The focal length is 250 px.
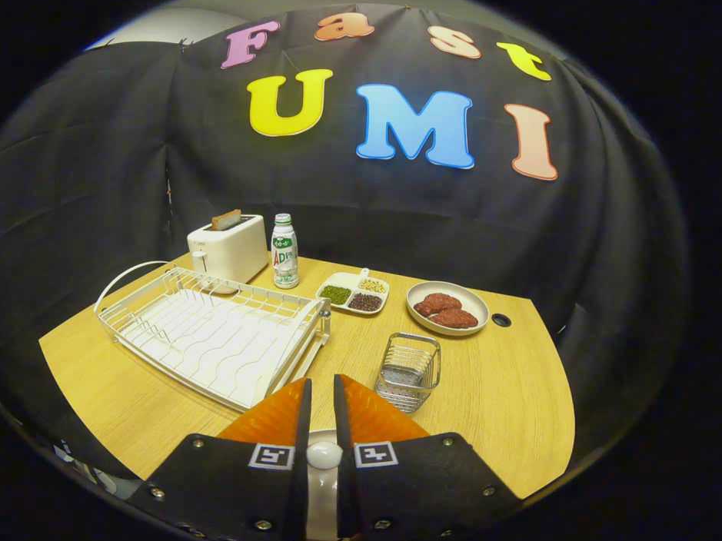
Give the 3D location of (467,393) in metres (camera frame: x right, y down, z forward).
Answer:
(0.178, 0.217, 0.330)

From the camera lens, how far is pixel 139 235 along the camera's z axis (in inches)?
28.55

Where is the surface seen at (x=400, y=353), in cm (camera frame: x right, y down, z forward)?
(6.4, 14.4, 36.5)

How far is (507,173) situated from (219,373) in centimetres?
90.1

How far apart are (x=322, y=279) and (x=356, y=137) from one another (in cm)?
49.4

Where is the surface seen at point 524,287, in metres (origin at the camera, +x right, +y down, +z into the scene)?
(0.573, 0.058, 0.746)

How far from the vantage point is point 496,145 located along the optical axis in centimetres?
58.7

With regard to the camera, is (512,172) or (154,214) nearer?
(512,172)

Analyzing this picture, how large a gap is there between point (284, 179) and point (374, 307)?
55.0cm

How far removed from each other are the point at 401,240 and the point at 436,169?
0.909ft

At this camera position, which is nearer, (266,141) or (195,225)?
(266,141)

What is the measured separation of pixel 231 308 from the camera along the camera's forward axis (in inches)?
18.73

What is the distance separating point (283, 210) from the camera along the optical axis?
2.600 feet

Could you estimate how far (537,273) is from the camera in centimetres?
71.5

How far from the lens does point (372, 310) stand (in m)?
0.535

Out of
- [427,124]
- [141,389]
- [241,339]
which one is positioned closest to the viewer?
[141,389]

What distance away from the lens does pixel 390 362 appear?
0.365 metres

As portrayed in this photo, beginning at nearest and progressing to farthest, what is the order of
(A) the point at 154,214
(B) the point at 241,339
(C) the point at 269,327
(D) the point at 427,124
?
(B) the point at 241,339, (C) the point at 269,327, (D) the point at 427,124, (A) the point at 154,214

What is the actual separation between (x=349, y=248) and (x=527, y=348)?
619mm

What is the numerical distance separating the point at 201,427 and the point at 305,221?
721mm

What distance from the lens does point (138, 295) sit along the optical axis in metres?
0.394

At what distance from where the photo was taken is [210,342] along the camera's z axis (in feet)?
1.226

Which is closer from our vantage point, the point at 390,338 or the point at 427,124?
the point at 390,338
